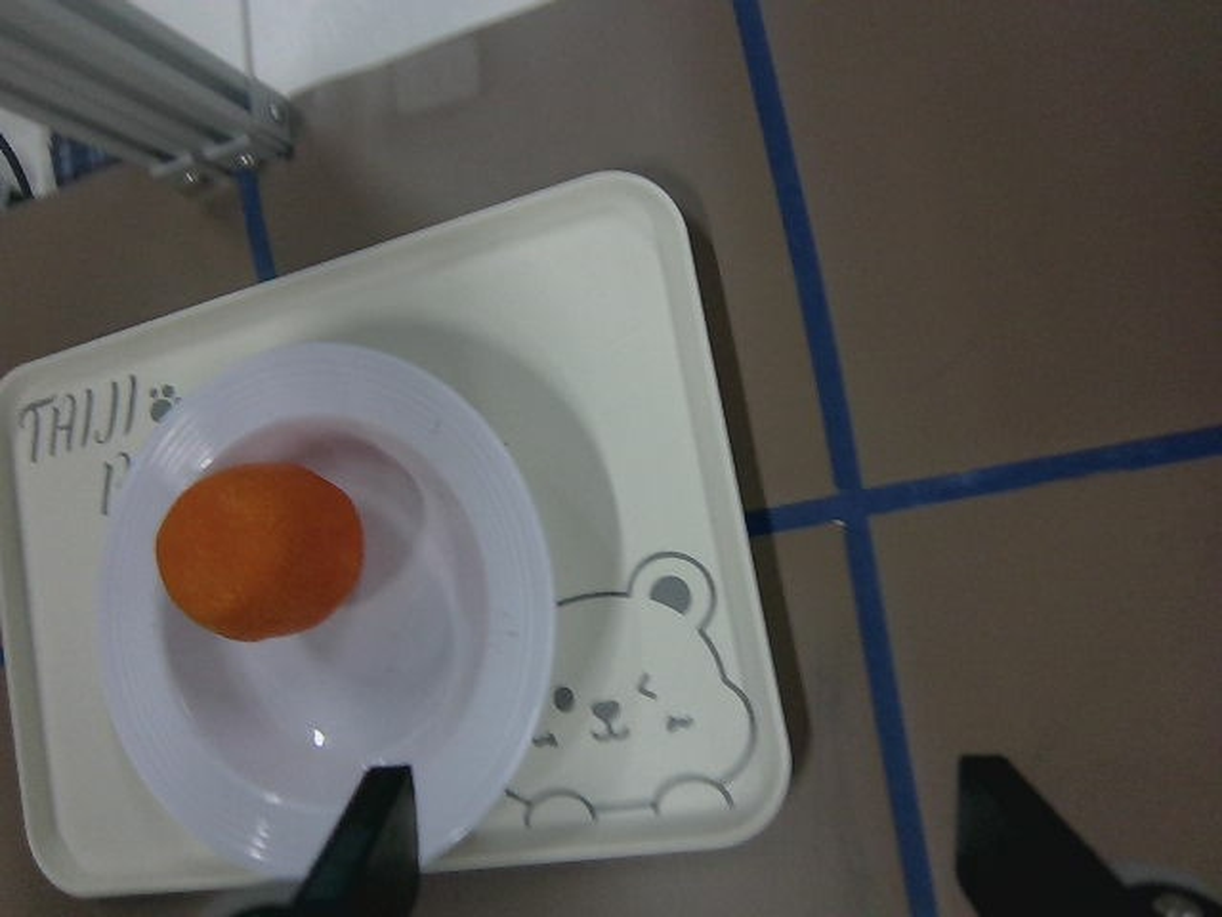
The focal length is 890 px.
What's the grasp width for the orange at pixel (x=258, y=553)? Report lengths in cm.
Around 8 centimetres, I'd say.
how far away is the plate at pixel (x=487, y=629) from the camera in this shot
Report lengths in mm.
361 millimetres from the camera.
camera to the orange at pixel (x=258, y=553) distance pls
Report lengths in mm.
Around 334 millimetres.
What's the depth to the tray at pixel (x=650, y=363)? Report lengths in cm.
35 centimetres, roughly.
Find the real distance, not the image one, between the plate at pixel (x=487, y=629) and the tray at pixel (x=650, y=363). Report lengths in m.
0.13 metres or so.
